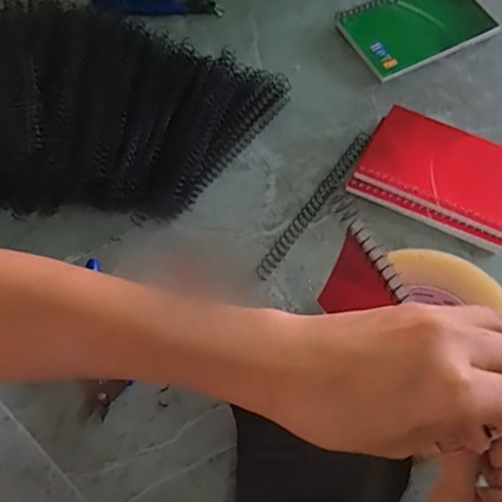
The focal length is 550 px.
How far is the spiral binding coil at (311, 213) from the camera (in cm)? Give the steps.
Endpoints: (370, 135), (260, 277)
True span ≈ 14.4 cm
Span in pixels = √((370 − 260)² + (277 − 135)²) = 180 px
Distance = focal length × true span ÷ span in pixels = 550 × 14.4 ÷ 180 = 44.0 cm
